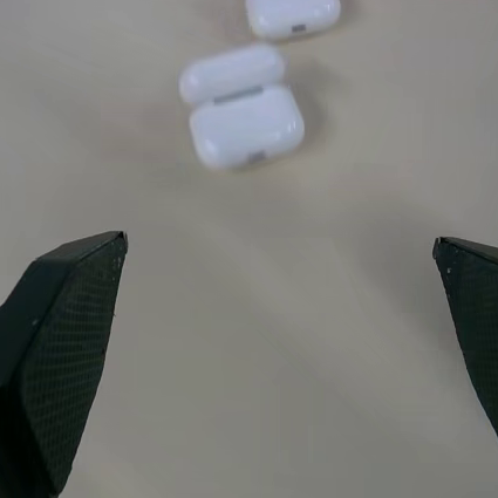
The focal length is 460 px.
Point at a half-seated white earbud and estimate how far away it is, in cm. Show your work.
Pixel: (246, 120)
Edge pixels: (189, 123), (291, 92)
Size in the image = √((291 − 189)² + (123 − 92)²) = 107 px
Physical size ≈ 4.9 cm
Distance from the camera = focal length × physical size ÷ size in the image = 460 × 4.9 ÷ 107 = 21.1 cm
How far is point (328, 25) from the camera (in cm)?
24.8
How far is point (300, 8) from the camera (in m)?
0.242
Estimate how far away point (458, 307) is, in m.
0.091
